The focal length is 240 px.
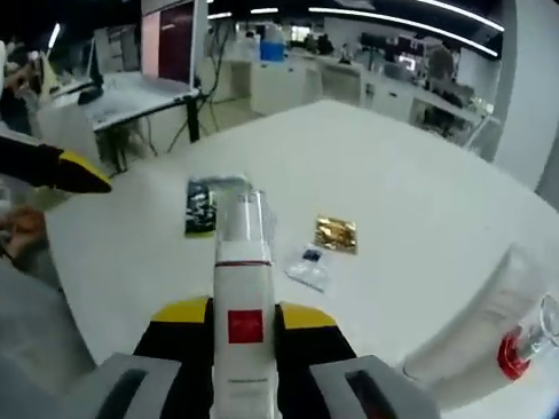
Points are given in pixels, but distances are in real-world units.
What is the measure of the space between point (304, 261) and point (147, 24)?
78.0cm

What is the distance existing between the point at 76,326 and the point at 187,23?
610 mm

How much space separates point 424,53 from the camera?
3333 mm

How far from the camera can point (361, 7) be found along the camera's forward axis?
351.3 cm

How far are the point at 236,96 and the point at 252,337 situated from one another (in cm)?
352.6

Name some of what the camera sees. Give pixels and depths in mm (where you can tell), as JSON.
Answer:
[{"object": "monitor", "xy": [171, 46], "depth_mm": 466}, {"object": "white bottle", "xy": [245, 321], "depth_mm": 99}, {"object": "green sachet", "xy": [202, 205], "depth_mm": 384}, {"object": "gold sachet", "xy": [337, 234], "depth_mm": 362}, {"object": "small clear sachet", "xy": [311, 266]}, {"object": "white table", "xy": [424, 183], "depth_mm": 517}]

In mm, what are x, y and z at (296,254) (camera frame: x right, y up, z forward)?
(23, -61, 326)

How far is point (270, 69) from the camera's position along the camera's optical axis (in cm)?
242.1

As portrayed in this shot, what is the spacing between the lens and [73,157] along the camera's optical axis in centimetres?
12.7

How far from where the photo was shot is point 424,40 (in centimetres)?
334.4

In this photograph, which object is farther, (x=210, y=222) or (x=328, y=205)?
(x=328, y=205)

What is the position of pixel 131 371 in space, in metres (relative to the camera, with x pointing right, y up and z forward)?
(-0.040, -0.048, 0.048)

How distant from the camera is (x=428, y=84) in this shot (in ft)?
9.89

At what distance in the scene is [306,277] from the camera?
297 mm

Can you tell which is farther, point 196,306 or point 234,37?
point 234,37

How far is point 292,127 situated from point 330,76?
1.42 m

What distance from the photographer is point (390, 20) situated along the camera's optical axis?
3437 millimetres

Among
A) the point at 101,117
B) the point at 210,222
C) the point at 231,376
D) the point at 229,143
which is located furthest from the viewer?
the point at 229,143
